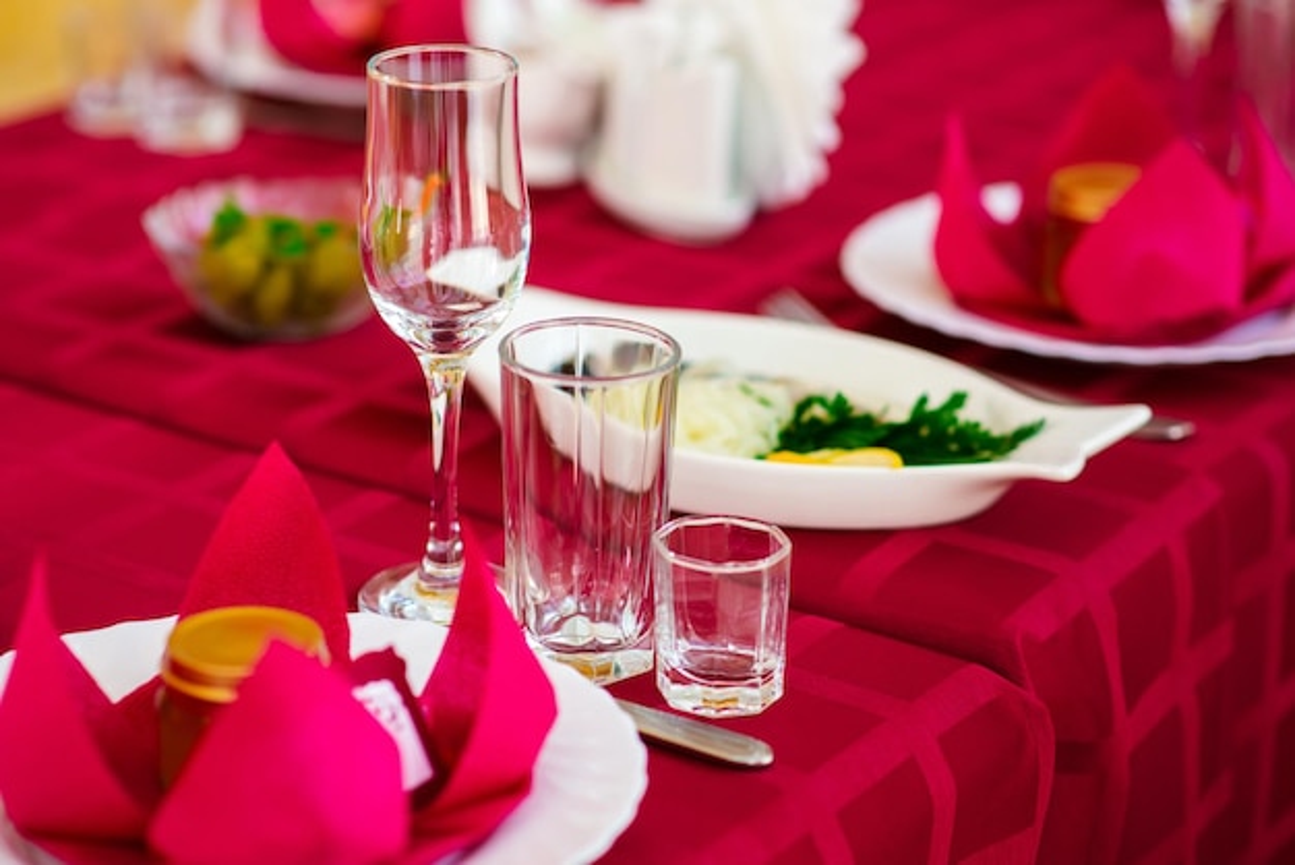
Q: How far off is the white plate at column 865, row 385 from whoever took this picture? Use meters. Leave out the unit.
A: 1.386
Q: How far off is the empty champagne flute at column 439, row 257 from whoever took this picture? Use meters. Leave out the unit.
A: 1.141
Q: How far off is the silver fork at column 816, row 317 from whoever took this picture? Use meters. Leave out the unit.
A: 1.507
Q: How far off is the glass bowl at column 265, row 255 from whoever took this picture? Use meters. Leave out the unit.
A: 1.462
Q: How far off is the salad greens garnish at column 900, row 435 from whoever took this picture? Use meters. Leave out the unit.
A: 1.312
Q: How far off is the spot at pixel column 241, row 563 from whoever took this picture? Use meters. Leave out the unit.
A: 1.098
